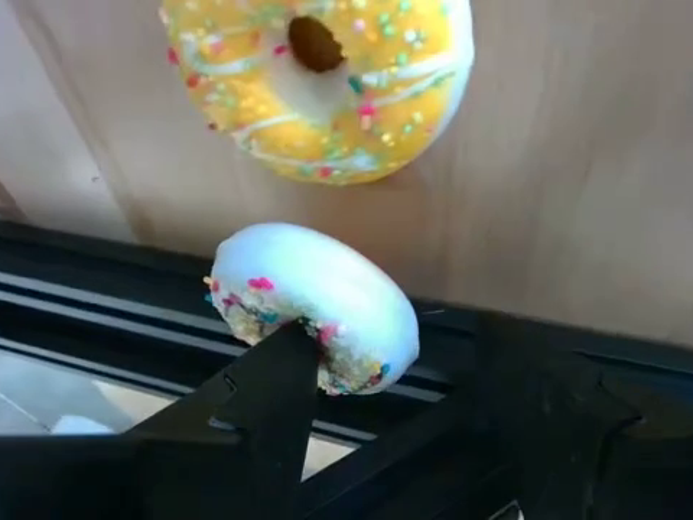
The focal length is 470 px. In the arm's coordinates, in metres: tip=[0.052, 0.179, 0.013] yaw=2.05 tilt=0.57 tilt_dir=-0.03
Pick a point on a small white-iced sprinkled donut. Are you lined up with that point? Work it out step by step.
Small white-iced sprinkled donut: at (314, 306)
Where the gripper would land: (405, 339)
Gap right in the image ≈ -0.019 m
Gap up in the image ≈ 0.015 m
Image right, in the arm's axes = (cos(yaw), sin(yaw)) = (cos(2.05), sin(2.05)) = (-0.461, 0.887)
Image up, in the arm's axes = (-sin(yaw), cos(yaw)) = (-0.887, -0.461)
Move = gap right * image right + gap up * image up = -0.019 * (-0.461, 0.887) + 0.015 * (-0.887, -0.461) = (-0.005, -0.024) m
Goal = tip + move = (0.052, 0.179) + (-0.005, -0.024) = (0.047, 0.155) m
Distance to move = sqrt((-0.005)^2 + (-0.024)^2) = 0.025 m
Lined up (within 0.02 m)? 0.025 >= 0.02, so no
